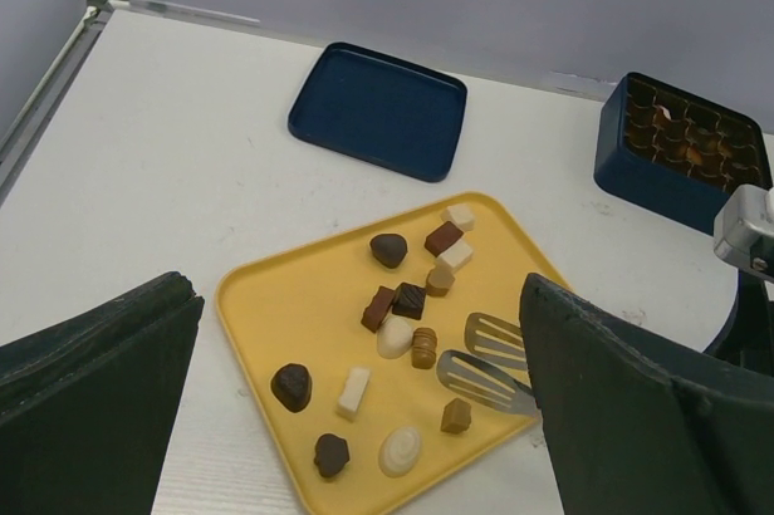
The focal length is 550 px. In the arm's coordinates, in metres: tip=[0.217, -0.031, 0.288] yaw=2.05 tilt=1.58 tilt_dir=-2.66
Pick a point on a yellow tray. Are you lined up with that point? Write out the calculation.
Yellow tray: pixel (290, 298)
Spot straight below the gripper: (274, 508)
Error right in the image: about -0.006 m, after correcting for the viewing angle (in raw pixels, the point is right of the landing spot)
Error up in the image: about 0.161 m
Image right, in the arm's axes = (cos(yaw), sin(yaw)) = (cos(2.05), sin(2.05)) = (-0.461, 0.887)
Image up, in the arm's axes = (-sin(yaw), cos(yaw)) = (-0.887, -0.461)
Move = error right * image right + error up * image up = -0.006 * (-0.461, 0.887) + 0.161 * (-0.887, -0.461) = (-0.140, -0.080) m
New position = tip + move = (0.217, -0.031) + (-0.140, -0.080) = (0.077, -0.111) m
Length of the move = sqrt((-0.140)^2 + (-0.080)^2) = 0.161 m
Lined up (within 0.02 m)? 0.161 >= 0.02, so no
